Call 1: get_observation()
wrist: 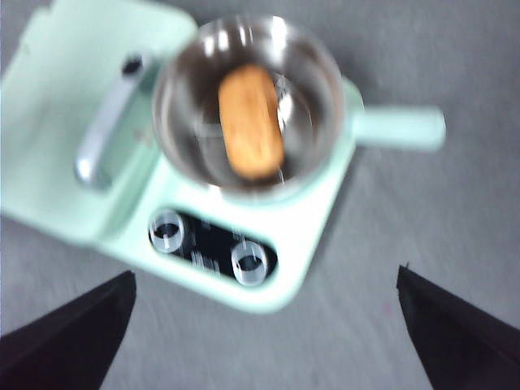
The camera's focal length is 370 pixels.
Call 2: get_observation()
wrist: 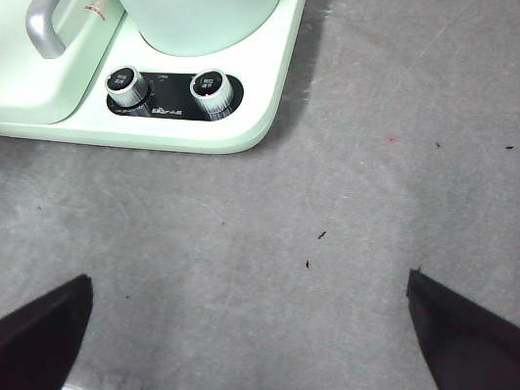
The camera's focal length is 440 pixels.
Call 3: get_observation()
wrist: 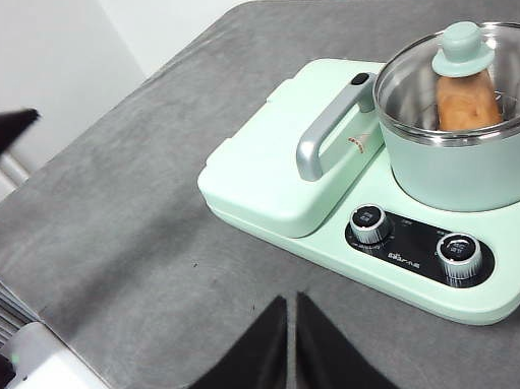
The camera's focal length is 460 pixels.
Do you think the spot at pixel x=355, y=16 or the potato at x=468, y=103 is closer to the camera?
potato at x=468, y=103
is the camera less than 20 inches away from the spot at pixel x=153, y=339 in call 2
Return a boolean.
true
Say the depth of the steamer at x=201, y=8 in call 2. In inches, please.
14
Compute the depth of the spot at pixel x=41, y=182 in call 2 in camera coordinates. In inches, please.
18
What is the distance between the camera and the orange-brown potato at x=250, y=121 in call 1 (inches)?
11
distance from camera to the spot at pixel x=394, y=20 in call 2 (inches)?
18
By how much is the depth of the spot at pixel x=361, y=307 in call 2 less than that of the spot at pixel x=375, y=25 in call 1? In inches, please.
5
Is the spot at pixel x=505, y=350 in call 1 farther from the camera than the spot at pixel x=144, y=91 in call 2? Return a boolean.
false
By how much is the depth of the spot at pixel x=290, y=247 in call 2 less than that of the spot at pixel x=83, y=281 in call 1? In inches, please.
2
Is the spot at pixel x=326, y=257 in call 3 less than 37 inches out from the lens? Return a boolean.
true
